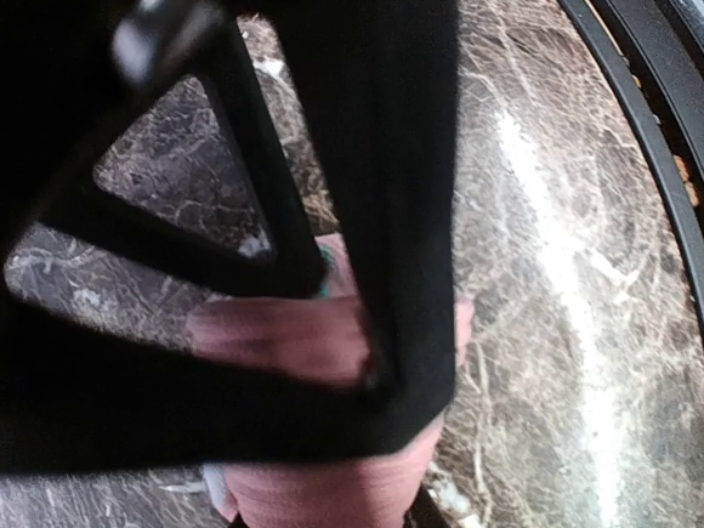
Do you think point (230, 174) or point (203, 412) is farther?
point (230, 174)

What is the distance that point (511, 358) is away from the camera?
0.105 metres

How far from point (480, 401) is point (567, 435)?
0.093ft

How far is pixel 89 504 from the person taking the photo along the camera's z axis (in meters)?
0.128

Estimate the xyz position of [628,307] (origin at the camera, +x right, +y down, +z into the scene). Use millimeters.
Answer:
(78, 12, 99)

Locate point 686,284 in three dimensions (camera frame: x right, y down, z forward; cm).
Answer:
(9.9, 0.6, 9.5)

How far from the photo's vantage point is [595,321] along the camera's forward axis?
0.101 m

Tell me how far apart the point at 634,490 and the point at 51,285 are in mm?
223

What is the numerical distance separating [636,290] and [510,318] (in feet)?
0.129

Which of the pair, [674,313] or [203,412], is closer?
[203,412]

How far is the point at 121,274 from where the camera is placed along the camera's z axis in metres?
0.134

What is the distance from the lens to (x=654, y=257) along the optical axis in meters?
0.099

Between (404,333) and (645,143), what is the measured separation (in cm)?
10.9

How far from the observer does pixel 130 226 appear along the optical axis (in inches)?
3.25

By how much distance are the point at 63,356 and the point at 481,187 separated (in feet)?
0.351

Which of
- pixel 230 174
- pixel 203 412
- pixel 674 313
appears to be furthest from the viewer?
pixel 230 174

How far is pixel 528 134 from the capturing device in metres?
0.110

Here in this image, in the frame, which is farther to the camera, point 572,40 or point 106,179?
point 106,179

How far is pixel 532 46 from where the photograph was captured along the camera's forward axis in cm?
11.2

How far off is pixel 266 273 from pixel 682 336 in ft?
0.392

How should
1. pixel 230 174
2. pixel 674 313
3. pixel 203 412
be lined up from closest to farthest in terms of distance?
pixel 203 412 < pixel 674 313 < pixel 230 174

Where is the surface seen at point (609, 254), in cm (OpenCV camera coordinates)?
(7.3, -0.2, 10.2)

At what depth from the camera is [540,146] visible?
10.9 centimetres
